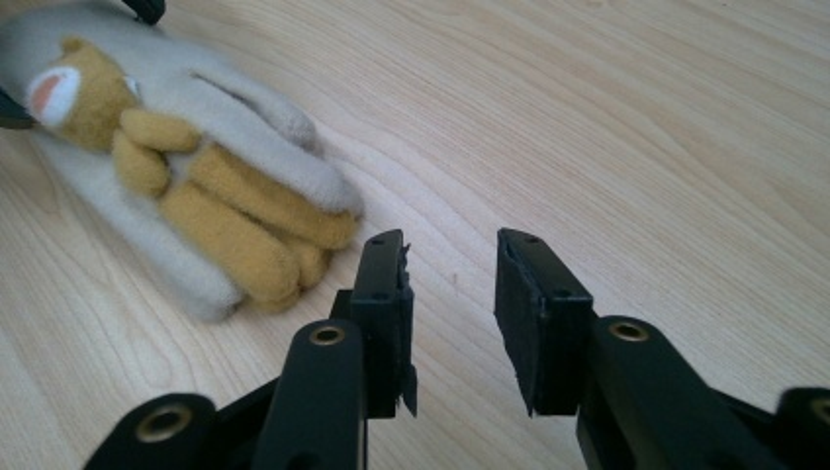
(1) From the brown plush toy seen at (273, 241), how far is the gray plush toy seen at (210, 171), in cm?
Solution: 3.7 centimeters
